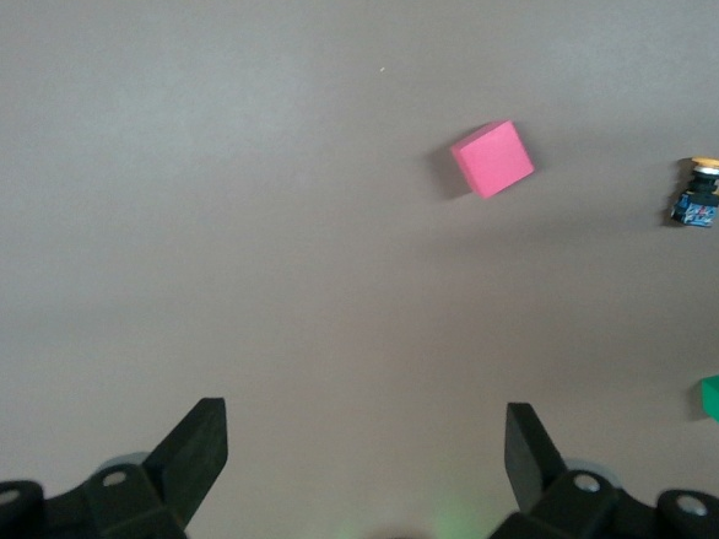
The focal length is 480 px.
Could you tell me the side and height adjustment to line the gripper up with the pink foam cube at (x=492, y=157) in mm? Reply in plain English. Answer: The sideways and vertical offset from the gripper's axis to the pink foam cube at (x=492, y=157) is 109 mm to the right and 128 mm up.
How much farther forward along the gripper's axis is the pink foam cube at (x=492, y=157) than the fingertips in mm? Reply in plain English. Answer: Moving straight along its axis, the tool tip reaches the level of the pink foam cube at (x=492, y=157) after 337 mm.
